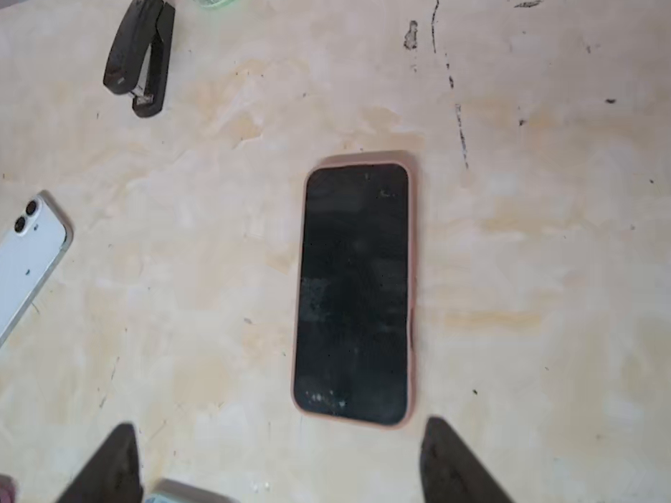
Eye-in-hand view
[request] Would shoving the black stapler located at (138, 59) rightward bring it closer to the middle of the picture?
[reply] yes
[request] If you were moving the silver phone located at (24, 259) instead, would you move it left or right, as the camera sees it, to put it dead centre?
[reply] right
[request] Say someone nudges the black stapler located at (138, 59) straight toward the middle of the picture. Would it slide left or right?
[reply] right
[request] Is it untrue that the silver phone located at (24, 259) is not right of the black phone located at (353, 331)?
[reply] no
